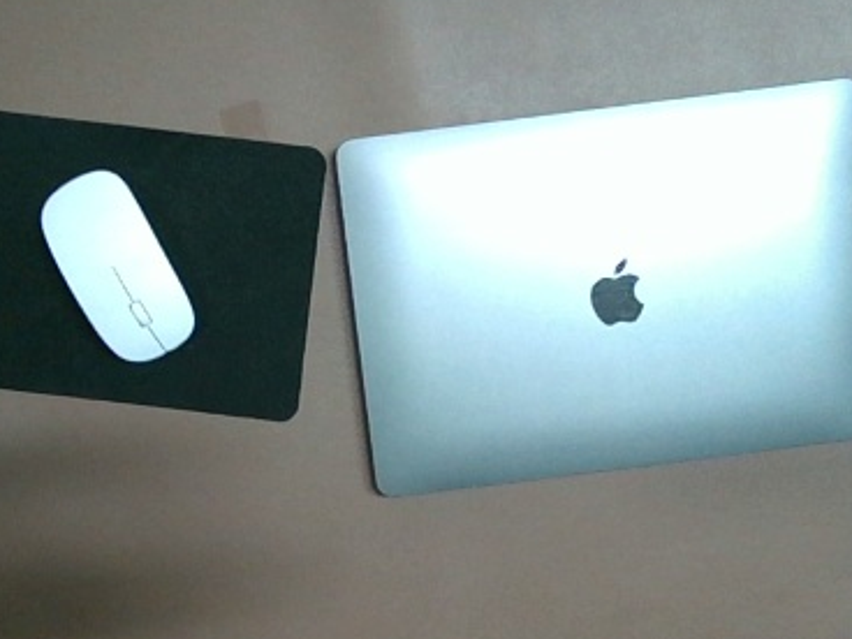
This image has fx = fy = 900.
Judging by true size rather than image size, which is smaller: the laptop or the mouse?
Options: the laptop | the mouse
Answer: the mouse
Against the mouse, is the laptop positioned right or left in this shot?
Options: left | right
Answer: right
